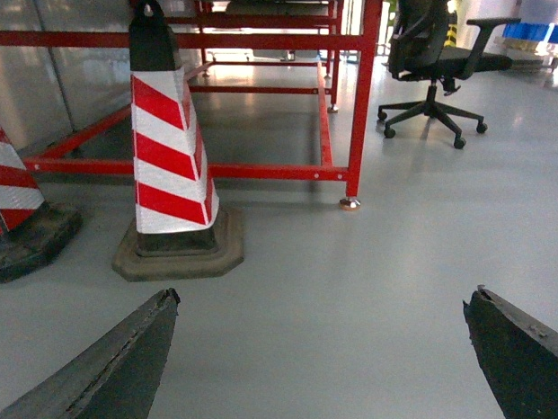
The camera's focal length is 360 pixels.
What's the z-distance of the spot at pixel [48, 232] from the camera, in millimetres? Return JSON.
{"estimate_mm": 1076}
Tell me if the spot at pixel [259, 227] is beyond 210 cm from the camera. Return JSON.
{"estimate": false}
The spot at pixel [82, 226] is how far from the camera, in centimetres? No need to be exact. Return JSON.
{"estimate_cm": 123}
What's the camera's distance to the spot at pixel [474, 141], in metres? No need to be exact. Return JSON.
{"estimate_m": 1.96}
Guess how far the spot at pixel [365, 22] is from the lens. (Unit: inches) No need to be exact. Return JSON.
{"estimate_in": 40}
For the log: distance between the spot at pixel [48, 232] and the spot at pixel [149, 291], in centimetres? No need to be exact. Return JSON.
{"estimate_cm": 40}
